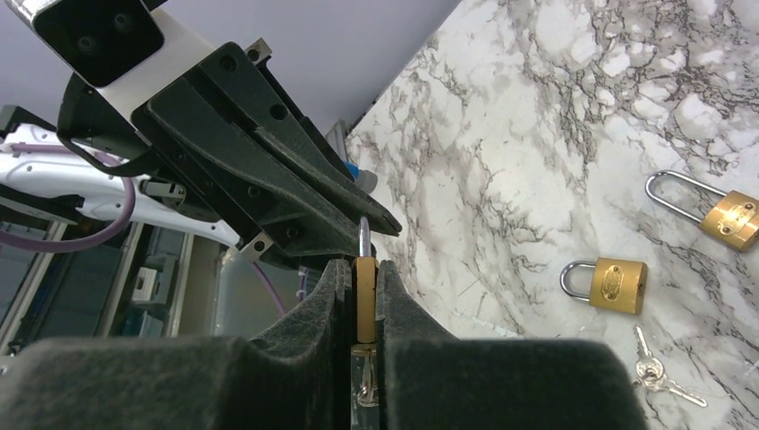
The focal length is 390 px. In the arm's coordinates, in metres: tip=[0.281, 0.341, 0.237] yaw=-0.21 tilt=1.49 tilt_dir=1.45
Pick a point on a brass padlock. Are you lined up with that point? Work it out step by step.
Brass padlock: pixel (618, 284)
Where the gripper would land if lowered vertically: (608, 355)
Offset right in the picture ≈ 0.025 m
Offset up in the picture ≈ 0.041 m
Picture right, in the arm's axes = (cos(yaw), sin(yaw)) = (cos(-0.21), sin(-0.21)) = (0.978, -0.208)
Picture up, in the arm's axes = (-sin(yaw), cos(yaw)) = (0.208, 0.978)
Move = offset right · picture right + offset up · picture up = 0.025 · (0.978, -0.208) + 0.041 · (0.208, 0.978) = (0.033, 0.035) m
New position = tip + move = (0.281, 0.341) + (0.033, 0.035) = (0.314, 0.376) m
Distance to move = √(0.033² + 0.035²) = 0.048 m
Lined up (within 0.02 m)? 0.048 ≥ 0.02, so no
